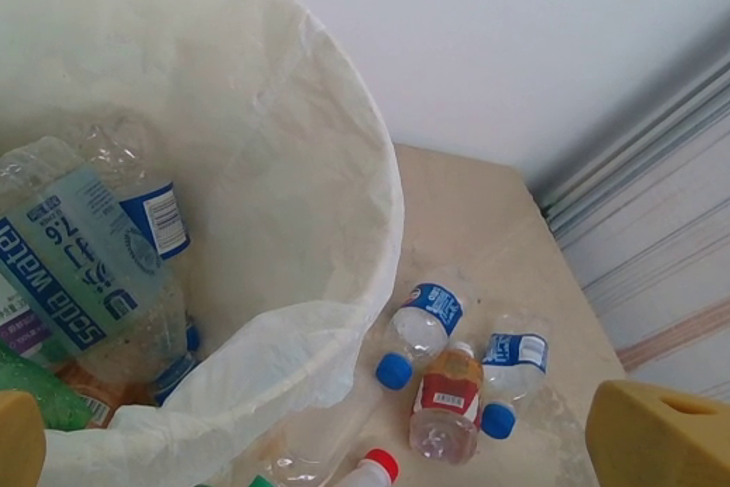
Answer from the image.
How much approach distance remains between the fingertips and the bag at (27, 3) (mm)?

Close to 234 mm.

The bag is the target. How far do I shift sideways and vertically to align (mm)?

Shift 149 mm to the left and 44 mm up.

